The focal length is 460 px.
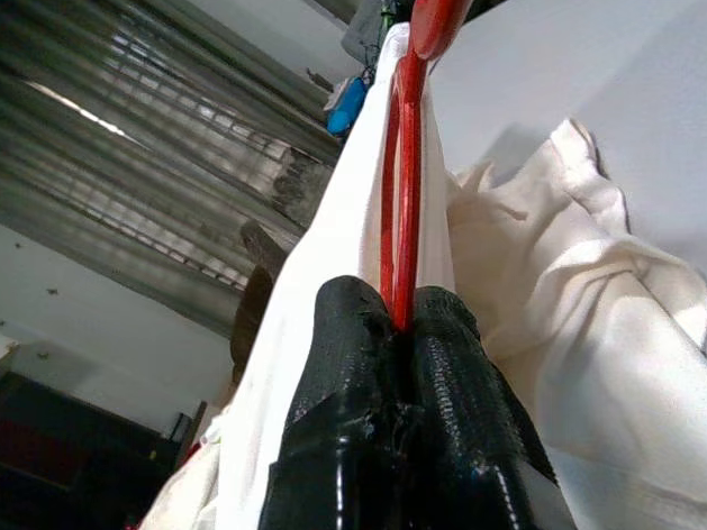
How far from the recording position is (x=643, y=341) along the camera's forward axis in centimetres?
15.1

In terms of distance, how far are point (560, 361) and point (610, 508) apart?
5.0 cm

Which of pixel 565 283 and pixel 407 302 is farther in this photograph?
pixel 565 283

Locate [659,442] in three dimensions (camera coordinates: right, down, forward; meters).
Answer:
(0.088, 0.051, 0.132)

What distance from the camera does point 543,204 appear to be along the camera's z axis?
218mm

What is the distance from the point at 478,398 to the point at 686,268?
0.407ft

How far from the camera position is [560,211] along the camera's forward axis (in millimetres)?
212

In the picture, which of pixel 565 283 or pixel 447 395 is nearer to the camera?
pixel 447 395

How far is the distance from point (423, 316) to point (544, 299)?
11.5cm

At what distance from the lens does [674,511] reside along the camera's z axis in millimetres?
122

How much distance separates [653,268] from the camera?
6.34 inches

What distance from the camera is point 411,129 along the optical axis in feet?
0.290

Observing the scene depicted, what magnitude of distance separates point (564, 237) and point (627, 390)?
7.3 centimetres

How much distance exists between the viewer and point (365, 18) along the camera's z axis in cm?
137.6

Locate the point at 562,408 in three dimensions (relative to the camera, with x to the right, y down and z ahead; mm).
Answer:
(75, 51, 162)

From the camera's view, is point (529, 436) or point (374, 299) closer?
point (529, 436)

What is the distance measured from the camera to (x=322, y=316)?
0.079m

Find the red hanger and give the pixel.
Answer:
(405, 163)
